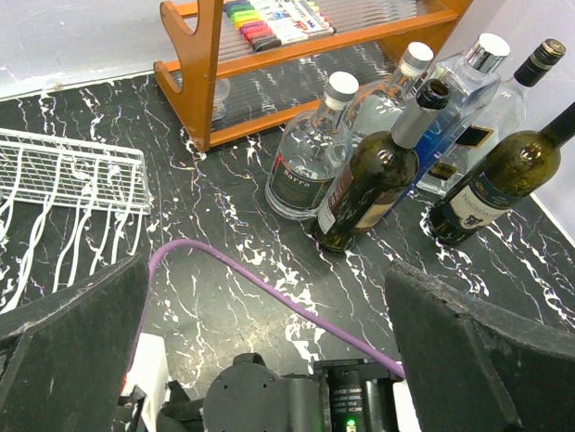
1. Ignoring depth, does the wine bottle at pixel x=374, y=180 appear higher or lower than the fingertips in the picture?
Higher.
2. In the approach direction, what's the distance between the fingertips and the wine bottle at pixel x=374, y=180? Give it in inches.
~9.0 in.
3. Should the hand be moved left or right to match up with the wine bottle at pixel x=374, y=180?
Right.
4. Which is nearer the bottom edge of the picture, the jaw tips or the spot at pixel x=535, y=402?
The spot at pixel x=535, y=402.
